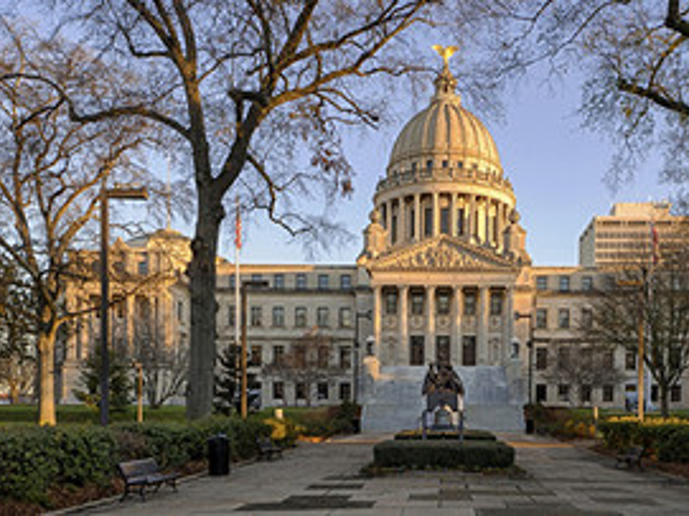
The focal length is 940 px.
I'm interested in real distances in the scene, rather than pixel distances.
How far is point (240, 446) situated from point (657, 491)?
10.4 metres

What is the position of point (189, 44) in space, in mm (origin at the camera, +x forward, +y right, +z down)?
(21320, -3389, -4743)

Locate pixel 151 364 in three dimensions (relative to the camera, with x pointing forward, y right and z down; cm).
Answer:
(5771, -1140, 640)

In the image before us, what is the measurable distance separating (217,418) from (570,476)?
843 centimetres

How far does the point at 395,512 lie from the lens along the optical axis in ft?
41.8

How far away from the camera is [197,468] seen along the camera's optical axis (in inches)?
778

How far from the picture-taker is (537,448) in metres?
30.4

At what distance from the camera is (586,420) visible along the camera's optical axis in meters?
38.2

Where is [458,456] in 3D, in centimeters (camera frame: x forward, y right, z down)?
(1907, 236, 407)

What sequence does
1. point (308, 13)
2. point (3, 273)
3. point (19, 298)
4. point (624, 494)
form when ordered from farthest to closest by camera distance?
point (19, 298)
point (3, 273)
point (308, 13)
point (624, 494)

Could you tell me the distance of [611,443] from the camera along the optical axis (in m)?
27.3

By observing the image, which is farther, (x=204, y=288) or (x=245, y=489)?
(x=204, y=288)

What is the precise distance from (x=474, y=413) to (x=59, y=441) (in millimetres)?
37826

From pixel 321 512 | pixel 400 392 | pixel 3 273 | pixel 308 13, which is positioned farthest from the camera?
pixel 400 392

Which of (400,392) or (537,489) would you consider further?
(400,392)

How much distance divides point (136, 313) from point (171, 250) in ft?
132

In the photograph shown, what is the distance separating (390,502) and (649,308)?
2861cm

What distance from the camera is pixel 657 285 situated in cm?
4176

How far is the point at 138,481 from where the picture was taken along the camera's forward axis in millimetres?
14578

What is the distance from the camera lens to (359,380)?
235ft

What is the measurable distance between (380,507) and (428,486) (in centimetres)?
307

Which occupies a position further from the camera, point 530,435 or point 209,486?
point 530,435

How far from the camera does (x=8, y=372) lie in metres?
65.0
